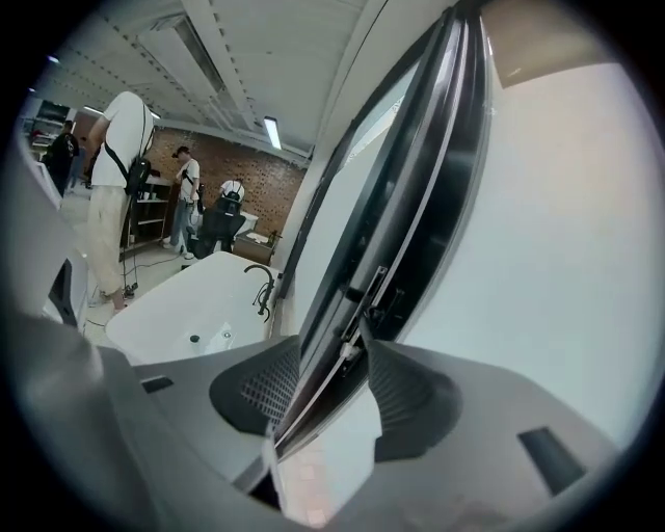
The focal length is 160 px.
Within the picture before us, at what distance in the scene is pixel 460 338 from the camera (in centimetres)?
11.5

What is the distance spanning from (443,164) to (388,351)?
0.27 metres

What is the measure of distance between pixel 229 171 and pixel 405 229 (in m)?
5.70

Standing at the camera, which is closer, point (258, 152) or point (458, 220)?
point (458, 220)

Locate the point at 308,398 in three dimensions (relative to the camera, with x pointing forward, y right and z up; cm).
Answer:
(31.5, -6.3, -33.7)

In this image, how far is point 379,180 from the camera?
0.23m

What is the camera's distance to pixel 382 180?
226 mm

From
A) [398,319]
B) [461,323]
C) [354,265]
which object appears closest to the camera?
[461,323]

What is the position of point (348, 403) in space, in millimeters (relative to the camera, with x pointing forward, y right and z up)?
(204, 25, -230)

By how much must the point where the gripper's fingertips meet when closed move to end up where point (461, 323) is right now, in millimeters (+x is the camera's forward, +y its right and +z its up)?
(14, 131, -5)

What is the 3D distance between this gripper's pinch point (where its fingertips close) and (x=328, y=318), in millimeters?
156

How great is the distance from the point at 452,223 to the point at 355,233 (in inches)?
5.61

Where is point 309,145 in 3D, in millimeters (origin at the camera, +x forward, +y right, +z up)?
(3267, -595, 2879)

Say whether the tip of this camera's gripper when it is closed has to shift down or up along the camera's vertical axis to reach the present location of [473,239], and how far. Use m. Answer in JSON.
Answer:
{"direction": "up", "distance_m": 0.079}

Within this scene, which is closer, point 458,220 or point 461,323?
point 461,323

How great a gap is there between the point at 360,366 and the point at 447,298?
167 mm

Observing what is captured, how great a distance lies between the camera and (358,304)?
24.6 cm

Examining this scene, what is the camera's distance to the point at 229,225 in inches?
70.19

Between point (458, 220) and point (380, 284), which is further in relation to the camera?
point (380, 284)

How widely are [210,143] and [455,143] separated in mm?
6475

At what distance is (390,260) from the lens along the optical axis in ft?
0.78

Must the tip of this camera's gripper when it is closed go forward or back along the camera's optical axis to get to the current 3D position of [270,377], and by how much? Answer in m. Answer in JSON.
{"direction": "back", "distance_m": 0.031}

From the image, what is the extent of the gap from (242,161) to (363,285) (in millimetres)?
5568

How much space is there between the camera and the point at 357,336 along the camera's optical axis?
0.824 feet

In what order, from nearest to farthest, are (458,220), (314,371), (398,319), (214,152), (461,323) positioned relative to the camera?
1. (461,323)
2. (458,220)
3. (398,319)
4. (314,371)
5. (214,152)

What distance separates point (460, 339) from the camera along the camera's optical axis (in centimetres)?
11.5

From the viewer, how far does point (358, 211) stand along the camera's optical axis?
263 millimetres
